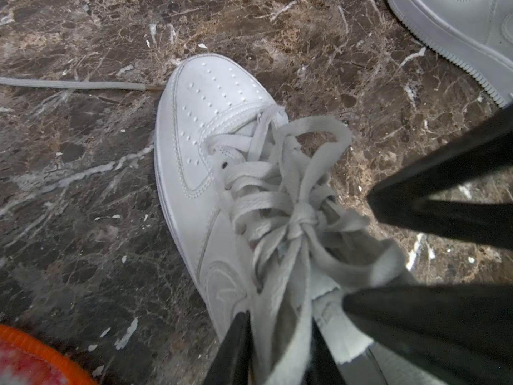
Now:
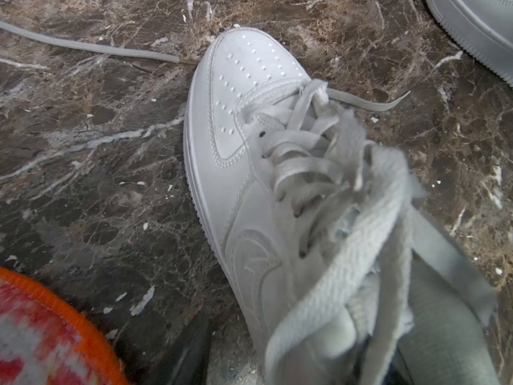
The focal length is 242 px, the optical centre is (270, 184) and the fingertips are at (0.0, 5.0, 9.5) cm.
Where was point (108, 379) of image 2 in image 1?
out of view
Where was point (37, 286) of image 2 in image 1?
[18, 334]
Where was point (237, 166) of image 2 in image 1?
[204, 197]
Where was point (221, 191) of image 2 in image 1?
[191, 221]
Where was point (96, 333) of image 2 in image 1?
[82, 373]
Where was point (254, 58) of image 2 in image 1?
[214, 85]
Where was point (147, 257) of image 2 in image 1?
[128, 289]
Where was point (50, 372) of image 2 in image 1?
out of view
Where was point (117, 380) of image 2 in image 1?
out of view
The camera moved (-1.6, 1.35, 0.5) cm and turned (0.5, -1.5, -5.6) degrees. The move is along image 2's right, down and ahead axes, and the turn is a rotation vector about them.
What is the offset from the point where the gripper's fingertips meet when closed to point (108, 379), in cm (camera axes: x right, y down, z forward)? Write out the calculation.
In image 1: out of view, so can't triangulate
Depth by eye ~ 12.5 cm
Right of the camera ~ -8.4 cm
Down from the camera ~ 9.5 cm
From the fingertips = (right, down, depth) - fingertips = (-8.4, 9.5, 12.5) - (0.0, 5.0, 9.5) = (-8.4, 4.5, 3.0) cm
Is that point where the fingertips would close? no
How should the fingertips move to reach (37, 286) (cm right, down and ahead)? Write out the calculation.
In image 1: (18, 334)
Lens distortion: small, but non-square pixels can throw off triangulation
Depth by eye ~ 13.7 cm
Right of the camera ~ -13.3 cm
Down from the camera ~ 5.4 cm
From the fingertips = (right, down, depth) - fingertips = (-13.3, 5.4, 13.7) - (0.0, 5.0, 9.5) = (-13.3, 0.4, 4.2) cm
Is that point where the fingertips would close? no
